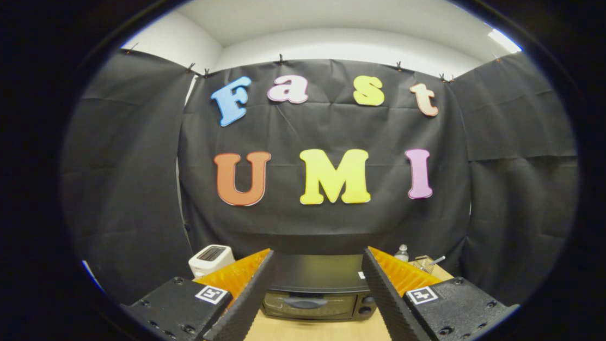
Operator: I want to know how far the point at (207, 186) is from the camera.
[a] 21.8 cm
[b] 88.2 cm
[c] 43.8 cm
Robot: [b] 88.2 cm
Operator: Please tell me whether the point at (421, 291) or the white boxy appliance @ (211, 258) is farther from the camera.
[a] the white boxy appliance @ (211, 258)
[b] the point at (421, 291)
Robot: [a] the white boxy appliance @ (211, 258)
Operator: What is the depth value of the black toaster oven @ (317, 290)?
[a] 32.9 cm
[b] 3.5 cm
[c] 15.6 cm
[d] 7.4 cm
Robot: [a] 32.9 cm
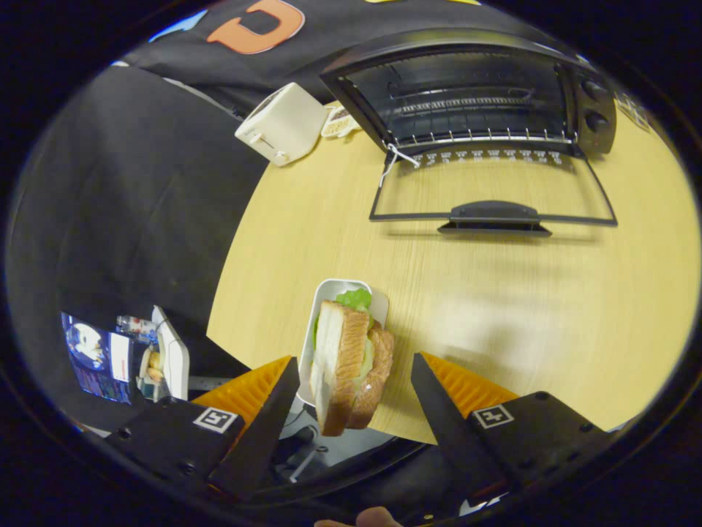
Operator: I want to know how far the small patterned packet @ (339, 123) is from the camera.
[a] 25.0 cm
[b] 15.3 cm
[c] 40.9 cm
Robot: [c] 40.9 cm
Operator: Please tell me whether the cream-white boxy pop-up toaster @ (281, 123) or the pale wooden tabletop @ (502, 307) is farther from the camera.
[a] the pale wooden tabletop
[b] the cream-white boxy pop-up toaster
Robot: [b] the cream-white boxy pop-up toaster
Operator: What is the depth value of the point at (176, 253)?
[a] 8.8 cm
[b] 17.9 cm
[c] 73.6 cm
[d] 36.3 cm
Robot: [c] 73.6 cm
